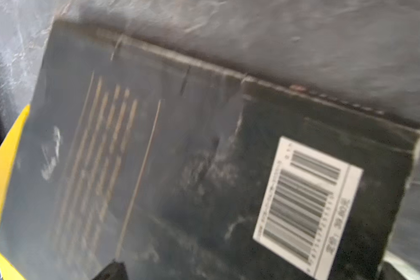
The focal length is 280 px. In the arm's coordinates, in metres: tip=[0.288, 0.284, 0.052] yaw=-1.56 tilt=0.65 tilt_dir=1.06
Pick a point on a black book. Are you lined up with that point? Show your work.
Black book: at (188, 180)
Where the gripper would land if lowered vertically: (264, 256)
Gap right in the picture ≈ -0.039 m
Gap up in the picture ≈ 0.019 m
Picture right, in the arm's axes = (cos(yaw), sin(yaw)) = (cos(-1.56), sin(-1.56)) = (0.011, -1.000)
Picture up, in the arm's axes = (-sin(yaw), cos(yaw)) = (1.000, 0.011)
Move = gap right × picture right + gap up × picture up = -0.039 × (0.011, -1.000) + 0.019 × (1.000, 0.011) = (0.019, 0.039) m
Target = tip + move = (0.288, 0.284) + (0.019, 0.039) = (0.307, 0.323) m
Distance to move = √(0.019² + 0.039²) = 0.043 m
Lined up (within 0.02 m)? 0.043 ≥ 0.02, so no
